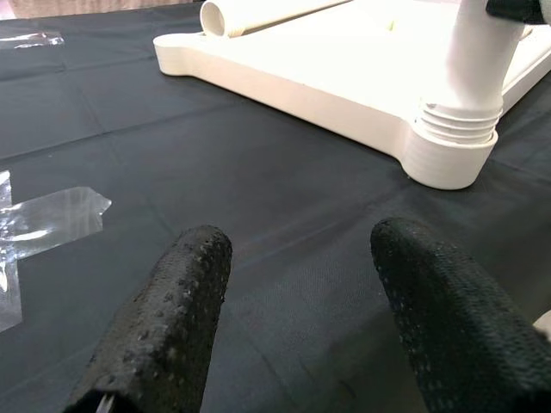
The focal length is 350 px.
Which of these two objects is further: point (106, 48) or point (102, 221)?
point (106, 48)

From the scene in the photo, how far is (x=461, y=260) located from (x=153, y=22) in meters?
0.655

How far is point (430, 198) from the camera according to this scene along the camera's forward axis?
23.8 cm

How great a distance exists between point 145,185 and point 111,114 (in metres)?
0.124

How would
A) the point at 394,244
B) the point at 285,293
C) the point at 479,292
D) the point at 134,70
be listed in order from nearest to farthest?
the point at 479,292, the point at 394,244, the point at 285,293, the point at 134,70

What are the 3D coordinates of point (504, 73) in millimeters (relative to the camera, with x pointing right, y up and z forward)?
(134, 79, 208)

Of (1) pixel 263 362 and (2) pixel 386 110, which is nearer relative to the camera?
(1) pixel 263 362

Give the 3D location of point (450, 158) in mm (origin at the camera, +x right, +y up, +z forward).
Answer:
(113, 31, 229)

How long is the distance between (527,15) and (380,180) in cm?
12.2

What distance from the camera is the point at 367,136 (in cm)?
28.2

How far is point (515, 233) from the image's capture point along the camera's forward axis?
0.215 m

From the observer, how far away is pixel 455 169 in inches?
9.21

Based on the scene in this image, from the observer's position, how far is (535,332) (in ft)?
0.184

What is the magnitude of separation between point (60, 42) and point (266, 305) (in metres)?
0.519

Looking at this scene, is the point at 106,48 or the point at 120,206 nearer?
the point at 120,206

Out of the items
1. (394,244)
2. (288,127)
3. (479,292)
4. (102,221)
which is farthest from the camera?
(288,127)

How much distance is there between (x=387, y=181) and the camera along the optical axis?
0.825ft

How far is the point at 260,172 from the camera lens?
25.6 centimetres

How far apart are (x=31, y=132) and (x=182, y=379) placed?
30.8 cm

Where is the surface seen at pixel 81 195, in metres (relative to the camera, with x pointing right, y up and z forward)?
(-0.131, 0.006, 0.226)

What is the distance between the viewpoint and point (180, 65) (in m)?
0.393

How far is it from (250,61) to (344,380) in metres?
0.296

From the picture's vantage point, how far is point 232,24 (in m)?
0.424
